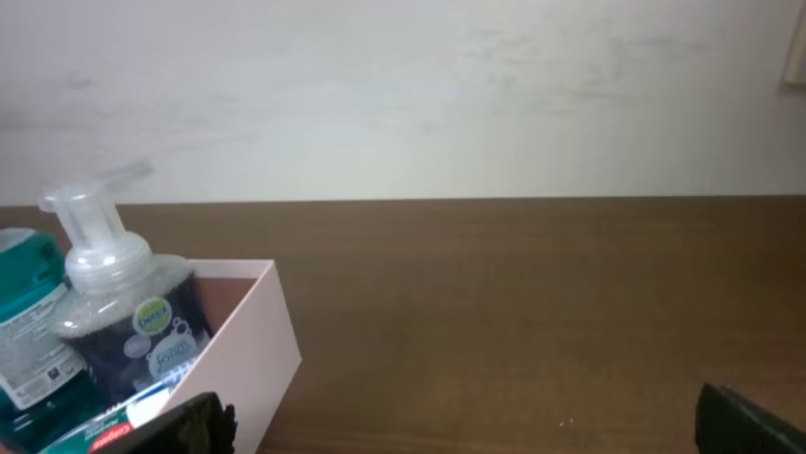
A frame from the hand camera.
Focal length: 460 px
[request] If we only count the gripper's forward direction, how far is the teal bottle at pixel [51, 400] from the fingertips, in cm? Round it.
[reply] 15
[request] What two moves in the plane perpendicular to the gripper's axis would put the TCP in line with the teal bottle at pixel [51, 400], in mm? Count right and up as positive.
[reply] -250, -133
